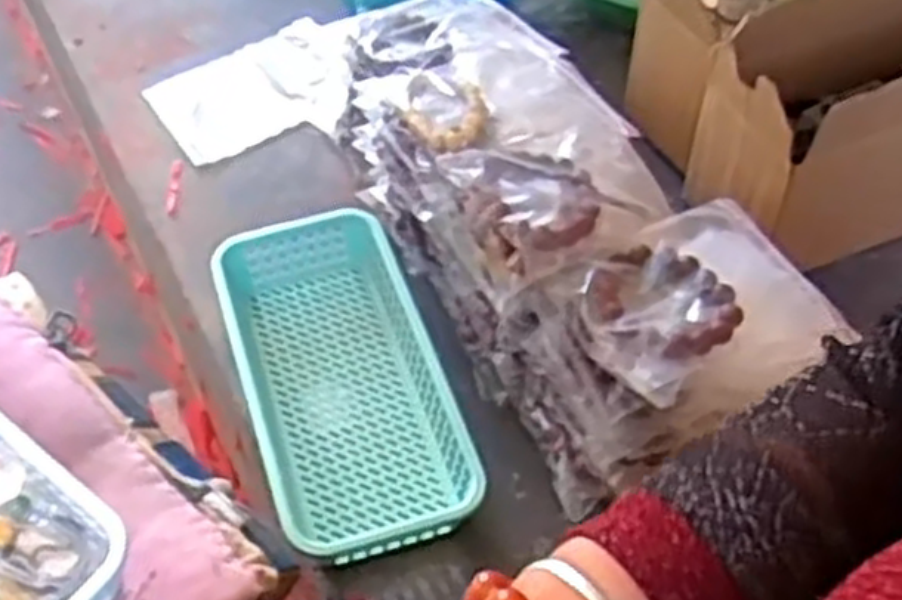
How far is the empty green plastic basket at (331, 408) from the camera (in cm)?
76.1
